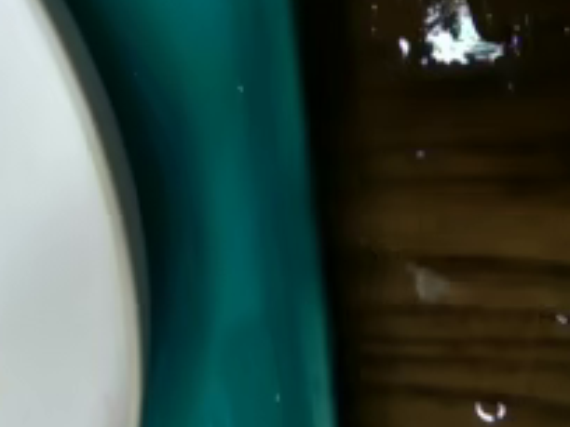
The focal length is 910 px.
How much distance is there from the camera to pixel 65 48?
0.131 m

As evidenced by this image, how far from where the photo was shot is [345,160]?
12.9cm

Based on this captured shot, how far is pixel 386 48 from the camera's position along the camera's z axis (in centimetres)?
12.2

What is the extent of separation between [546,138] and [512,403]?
0.133 ft

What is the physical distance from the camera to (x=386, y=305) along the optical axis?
134 millimetres

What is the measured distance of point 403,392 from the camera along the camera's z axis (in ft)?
0.452

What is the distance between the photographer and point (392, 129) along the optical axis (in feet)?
0.412

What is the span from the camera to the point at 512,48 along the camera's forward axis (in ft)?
0.384

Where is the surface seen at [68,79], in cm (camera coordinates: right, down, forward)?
(-3.1, -1.9, 13.2)

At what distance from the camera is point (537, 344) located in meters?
0.129

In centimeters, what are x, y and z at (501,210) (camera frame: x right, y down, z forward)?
(3.0, 0.0, 12.4)

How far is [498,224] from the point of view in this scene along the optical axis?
4.92 inches

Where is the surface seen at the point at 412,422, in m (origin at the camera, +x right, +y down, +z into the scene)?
(0.020, 0.032, 0.139)
